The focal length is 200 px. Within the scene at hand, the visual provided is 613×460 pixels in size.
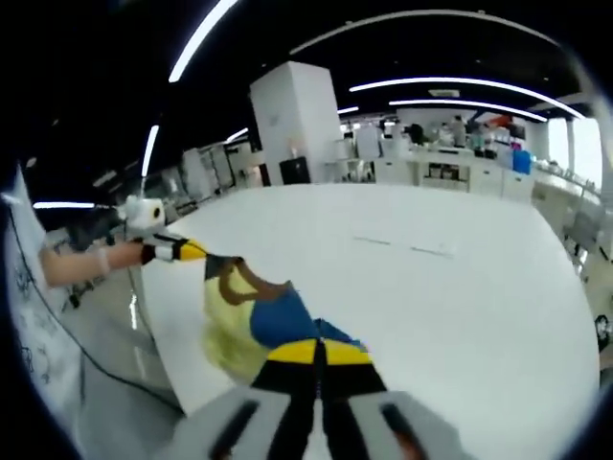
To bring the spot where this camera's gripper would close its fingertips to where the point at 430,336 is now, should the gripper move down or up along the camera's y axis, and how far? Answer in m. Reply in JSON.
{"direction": "down", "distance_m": 0.085}

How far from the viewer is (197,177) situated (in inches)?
193.80

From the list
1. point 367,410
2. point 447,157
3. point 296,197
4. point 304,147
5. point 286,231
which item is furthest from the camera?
point 304,147

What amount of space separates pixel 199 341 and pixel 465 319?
0.489m

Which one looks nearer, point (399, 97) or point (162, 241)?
point (162, 241)

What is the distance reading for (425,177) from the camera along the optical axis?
12.951ft

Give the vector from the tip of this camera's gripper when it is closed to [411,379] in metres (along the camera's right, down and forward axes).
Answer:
(0.115, 0.122, 0.076)

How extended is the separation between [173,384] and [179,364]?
47mm

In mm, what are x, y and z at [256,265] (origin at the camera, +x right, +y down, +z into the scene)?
(-164, 54, 537)

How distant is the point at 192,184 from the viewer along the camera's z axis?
4.855 meters

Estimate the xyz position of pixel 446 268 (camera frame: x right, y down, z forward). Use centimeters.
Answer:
(28.7, 4.9, 37.6)

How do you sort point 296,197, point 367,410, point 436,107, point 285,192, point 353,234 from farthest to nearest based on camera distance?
1. point 436,107
2. point 285,192
3. point 296,197
4. point 353,234
5. point 367,410

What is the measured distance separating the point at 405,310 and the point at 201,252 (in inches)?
14.72

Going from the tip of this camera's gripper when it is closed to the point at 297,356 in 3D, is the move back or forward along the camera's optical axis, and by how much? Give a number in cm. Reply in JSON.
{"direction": "back", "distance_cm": 3.5}

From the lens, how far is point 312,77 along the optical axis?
234.3 centimetres

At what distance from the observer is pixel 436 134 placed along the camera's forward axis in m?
4.276

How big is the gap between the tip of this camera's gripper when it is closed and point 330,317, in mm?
222

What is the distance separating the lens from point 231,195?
178.7 cm

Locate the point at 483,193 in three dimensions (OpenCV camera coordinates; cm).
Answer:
(180.1, -57.4, 156.9)

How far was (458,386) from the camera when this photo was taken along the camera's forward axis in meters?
0.167

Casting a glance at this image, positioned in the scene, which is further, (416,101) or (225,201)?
(416,101)

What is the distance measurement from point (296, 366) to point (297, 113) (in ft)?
9.942

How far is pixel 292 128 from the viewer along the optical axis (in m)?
2.575

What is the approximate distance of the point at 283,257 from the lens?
1.811 ft

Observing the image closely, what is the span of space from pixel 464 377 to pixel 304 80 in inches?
134.15

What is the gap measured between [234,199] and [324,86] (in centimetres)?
260.5

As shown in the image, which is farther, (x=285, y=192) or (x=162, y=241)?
(x=285, y=192)
